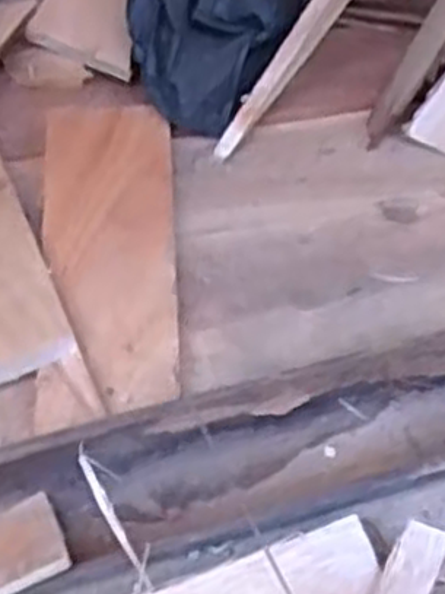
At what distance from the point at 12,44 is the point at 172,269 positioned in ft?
0.831

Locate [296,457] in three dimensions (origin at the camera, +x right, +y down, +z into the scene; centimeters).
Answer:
(4.8, 10.2, 64.8)

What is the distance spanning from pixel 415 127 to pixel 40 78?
0.980ft

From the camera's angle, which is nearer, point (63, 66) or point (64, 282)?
point (64, 282)

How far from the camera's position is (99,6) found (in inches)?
33.26

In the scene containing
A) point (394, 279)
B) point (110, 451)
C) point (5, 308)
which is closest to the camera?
point (110, 451)

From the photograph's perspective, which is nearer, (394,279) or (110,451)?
(110,451)

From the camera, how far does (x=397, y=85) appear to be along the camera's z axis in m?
0.830

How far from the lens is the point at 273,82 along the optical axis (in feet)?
2.598

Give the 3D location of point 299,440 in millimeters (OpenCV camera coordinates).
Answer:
(50, 91, 650)

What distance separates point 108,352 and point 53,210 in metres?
0.128

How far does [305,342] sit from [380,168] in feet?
0.584

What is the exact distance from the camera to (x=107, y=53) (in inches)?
33.09

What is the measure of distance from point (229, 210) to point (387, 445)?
0.763ft

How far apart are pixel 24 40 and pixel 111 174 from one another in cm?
15.1

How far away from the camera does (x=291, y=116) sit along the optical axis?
84.0 cm

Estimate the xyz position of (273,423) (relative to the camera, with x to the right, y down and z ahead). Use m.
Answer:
(0.033, 0.081, 0.648)

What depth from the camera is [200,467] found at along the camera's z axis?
634mm

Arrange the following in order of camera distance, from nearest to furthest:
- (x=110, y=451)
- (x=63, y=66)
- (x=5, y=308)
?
(x=110, y=451) → (x=5, y=308) → (x=63, y=66)

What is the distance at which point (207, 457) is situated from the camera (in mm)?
636

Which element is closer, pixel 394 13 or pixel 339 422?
pixel 339 422

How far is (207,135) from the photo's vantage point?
81.0 centimetres
